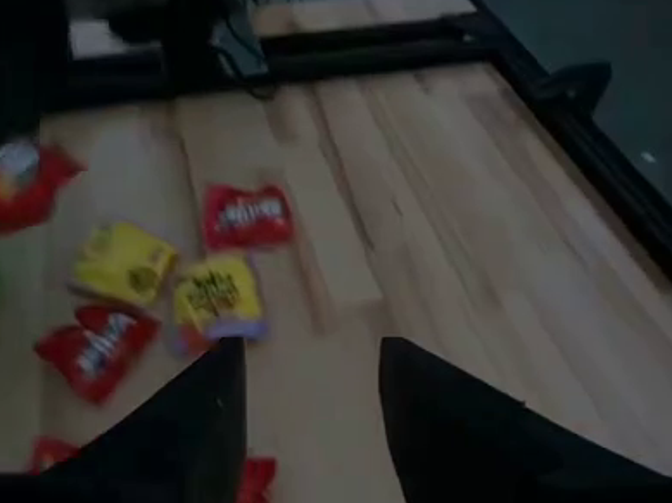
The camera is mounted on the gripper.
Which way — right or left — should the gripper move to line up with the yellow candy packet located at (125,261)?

Left

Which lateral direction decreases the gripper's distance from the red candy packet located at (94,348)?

Left

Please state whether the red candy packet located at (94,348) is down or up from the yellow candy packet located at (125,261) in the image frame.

Down

